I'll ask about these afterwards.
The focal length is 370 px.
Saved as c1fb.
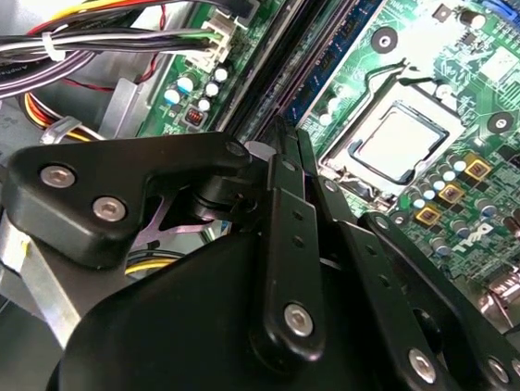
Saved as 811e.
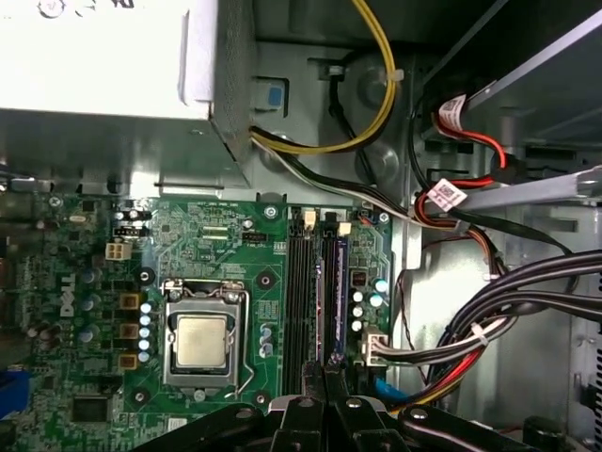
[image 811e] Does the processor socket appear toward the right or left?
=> left
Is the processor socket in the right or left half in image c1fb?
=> right
